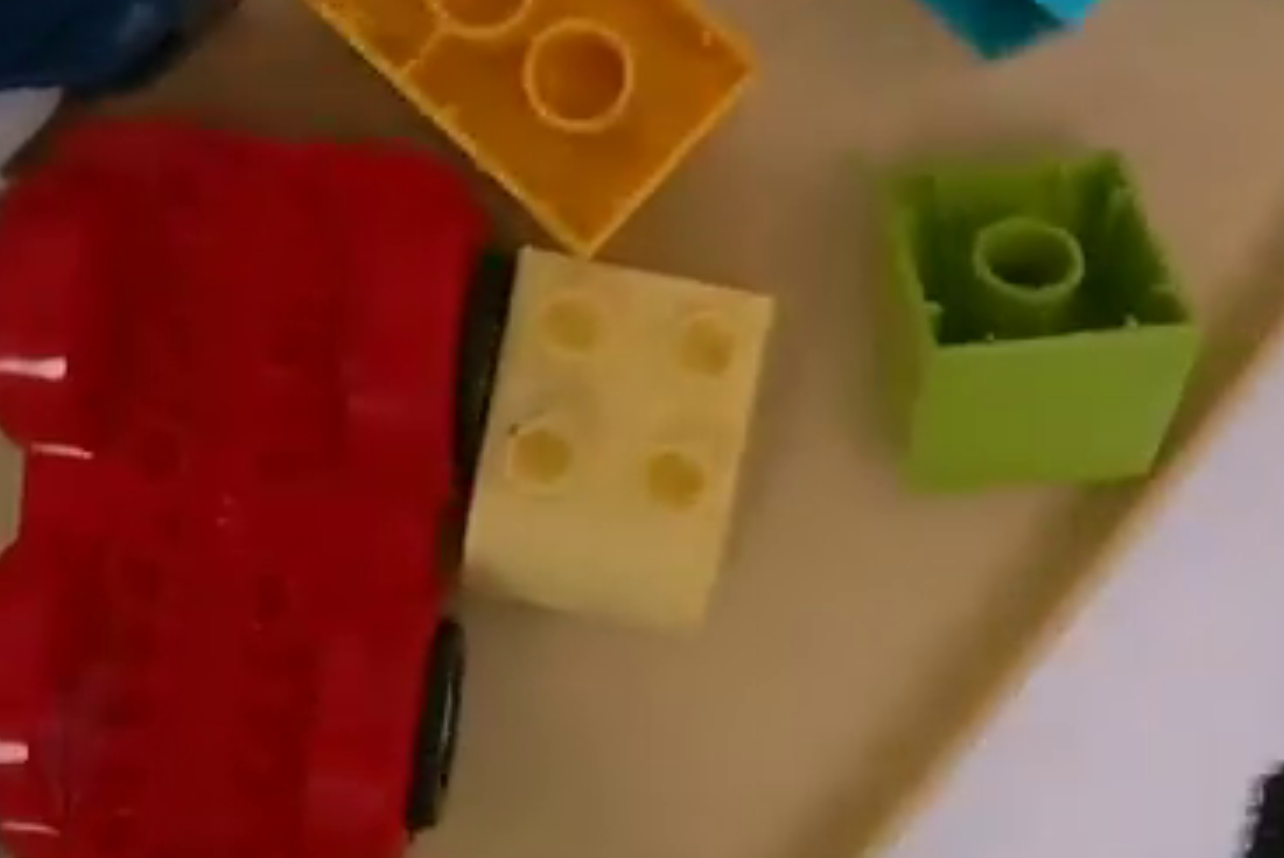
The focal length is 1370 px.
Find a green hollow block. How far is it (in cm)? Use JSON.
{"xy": [1044, 341], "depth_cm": 15.9}
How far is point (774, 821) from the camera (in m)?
0.195
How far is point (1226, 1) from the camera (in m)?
0.187
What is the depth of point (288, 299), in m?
0.168
